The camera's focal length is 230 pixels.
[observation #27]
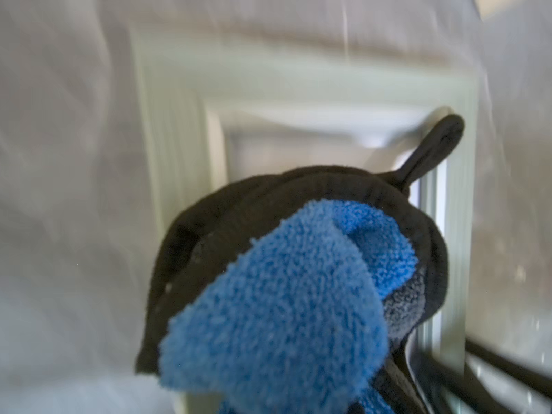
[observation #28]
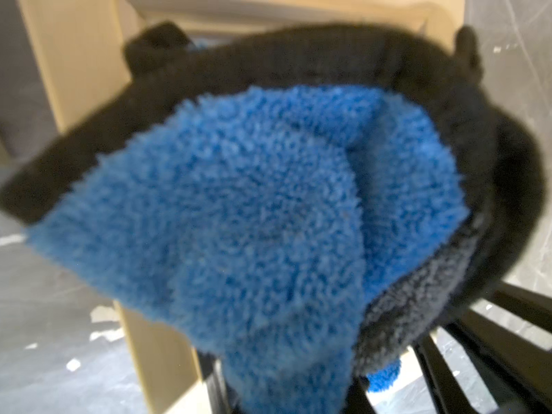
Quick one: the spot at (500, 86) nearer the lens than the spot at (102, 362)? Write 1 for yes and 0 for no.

0

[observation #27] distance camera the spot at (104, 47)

Somewhere near 7.8 centimeters.

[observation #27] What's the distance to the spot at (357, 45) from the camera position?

Looks like 9.6 centimeters.

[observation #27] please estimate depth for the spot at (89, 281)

I'd say 8.8 centimeters.

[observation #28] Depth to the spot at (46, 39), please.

The spot at (46, 39) sits about 7.5 centimeters away.

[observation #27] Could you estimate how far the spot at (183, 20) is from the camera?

8.0 centimeters, roughly.

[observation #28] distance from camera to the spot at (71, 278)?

9.3 centimeters.

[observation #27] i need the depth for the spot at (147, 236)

Roughly 9.0 centimeters from the viewpoint.

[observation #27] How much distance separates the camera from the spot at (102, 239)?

Its depth is about 8.7 centimeters.

